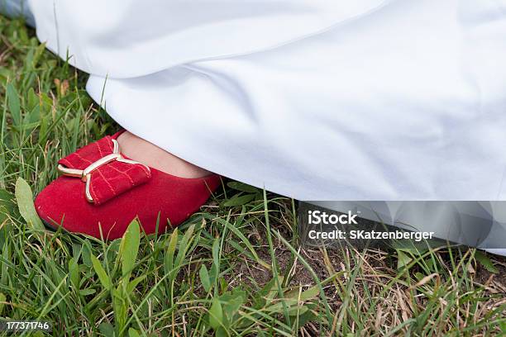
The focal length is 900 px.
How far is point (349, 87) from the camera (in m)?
0.727
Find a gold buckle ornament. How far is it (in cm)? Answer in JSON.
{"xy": [96, 166], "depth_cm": 77.9}
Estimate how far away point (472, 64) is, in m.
0.717
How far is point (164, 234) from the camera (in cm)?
78.6
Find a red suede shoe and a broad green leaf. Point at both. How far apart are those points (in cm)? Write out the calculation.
Red suede shoe: at (117, 193), depth: about 76.4 cm
Broad green leaf: at (130, 248), depth: about 71.9 cm
Gap across the image: about 4.6 cm
Depth gap = 76.4 - 71.9 = 4.5 cm
Distance = sqrt(gap across the image^2 + depth gap^2) = sqrt(4.6^2 + 4.5^2) = 6.4 cm
